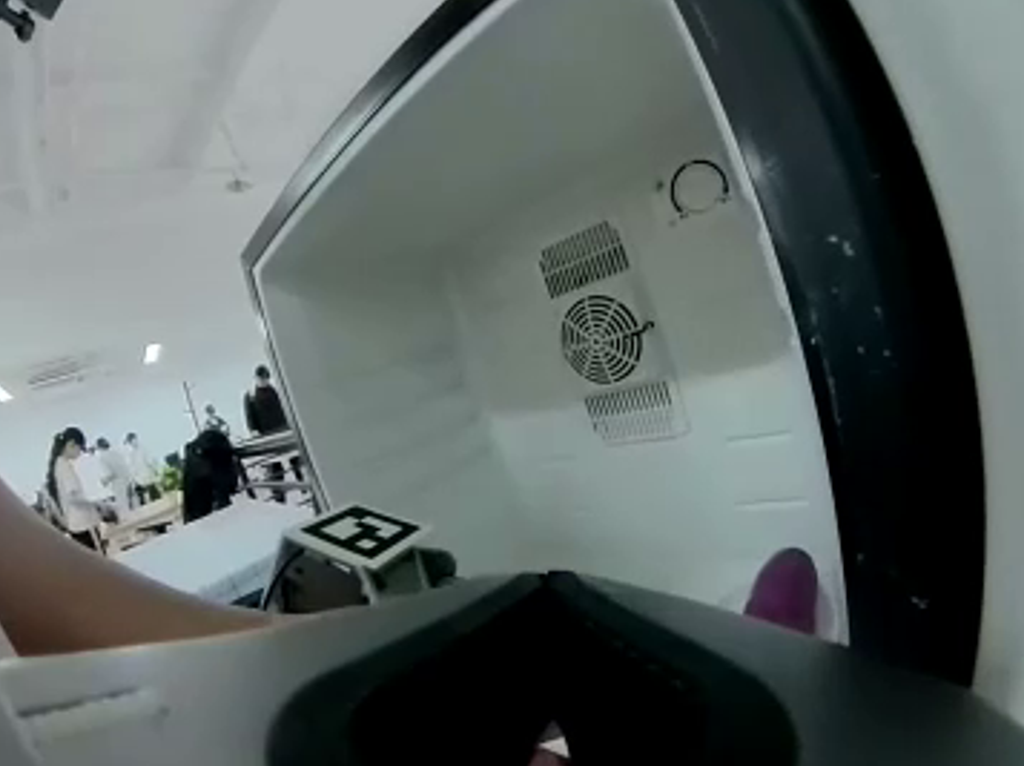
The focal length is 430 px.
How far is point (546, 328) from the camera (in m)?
0.438
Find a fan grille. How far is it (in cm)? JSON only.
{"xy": [603, 337], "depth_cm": 40.3}
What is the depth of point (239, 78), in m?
2.531
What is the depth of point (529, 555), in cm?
52.1
